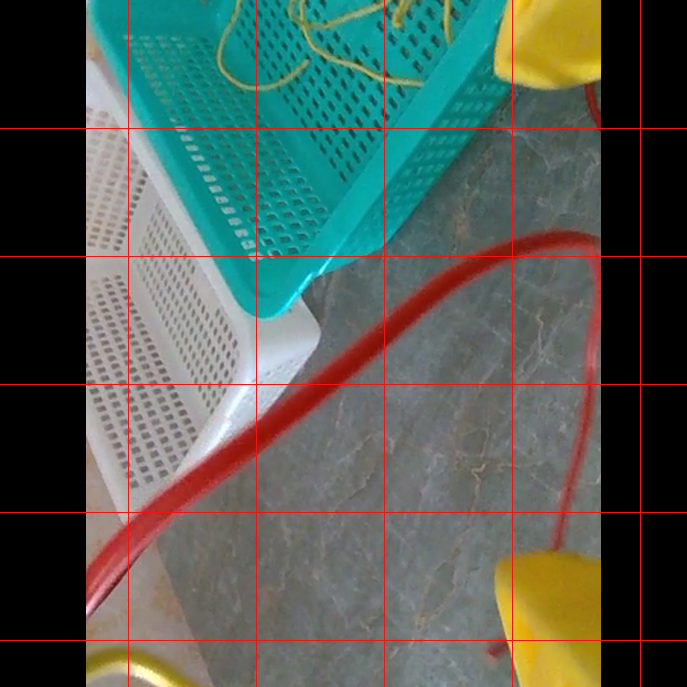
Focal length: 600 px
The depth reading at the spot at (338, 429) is 46.0 centimetres.
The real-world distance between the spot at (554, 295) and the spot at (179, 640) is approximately 63.4 centimetres.
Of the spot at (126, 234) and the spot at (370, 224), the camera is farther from the spot at (126, 234).
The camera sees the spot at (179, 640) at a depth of 72.1 centimetres.
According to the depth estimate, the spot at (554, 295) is 33.1 centimetres from the camera.
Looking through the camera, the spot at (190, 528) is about 63.6 centimetres away.
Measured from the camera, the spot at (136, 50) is 44.8 centimetres away.
